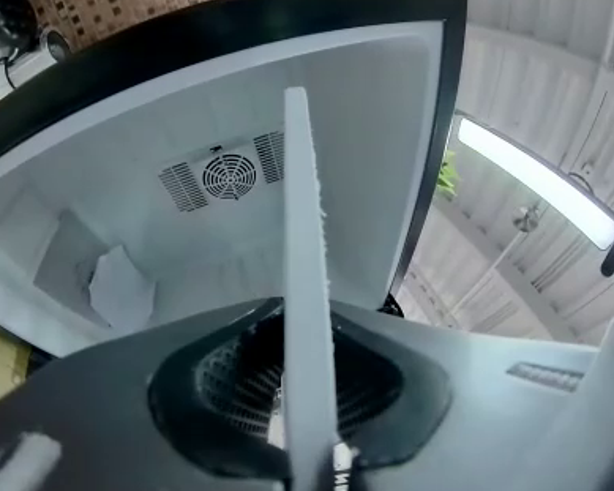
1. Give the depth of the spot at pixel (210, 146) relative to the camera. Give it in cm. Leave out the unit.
26.3
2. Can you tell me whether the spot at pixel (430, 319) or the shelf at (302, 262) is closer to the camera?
shelf at (302, 262)
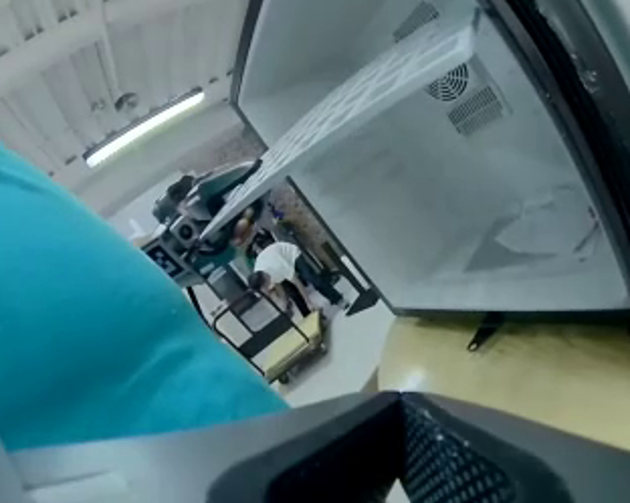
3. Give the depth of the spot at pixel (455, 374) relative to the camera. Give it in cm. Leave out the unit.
31.9
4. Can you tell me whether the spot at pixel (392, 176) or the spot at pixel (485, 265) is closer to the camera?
spot at pixel (485, 265)
